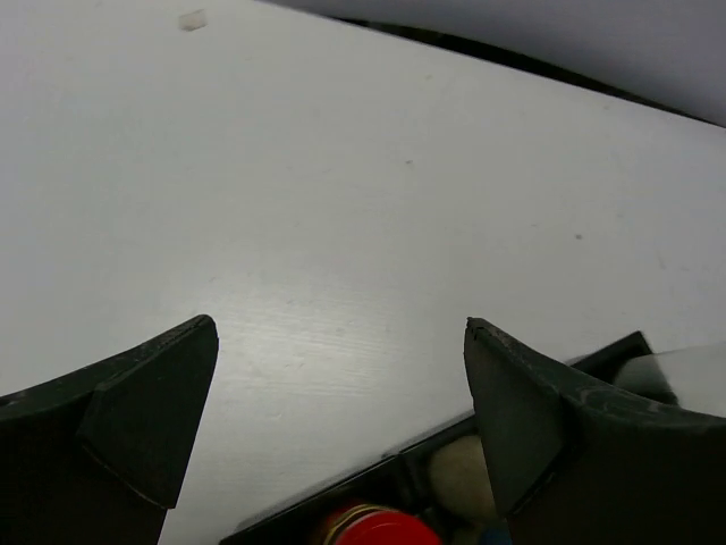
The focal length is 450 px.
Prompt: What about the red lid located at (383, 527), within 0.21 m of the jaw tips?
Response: Yes

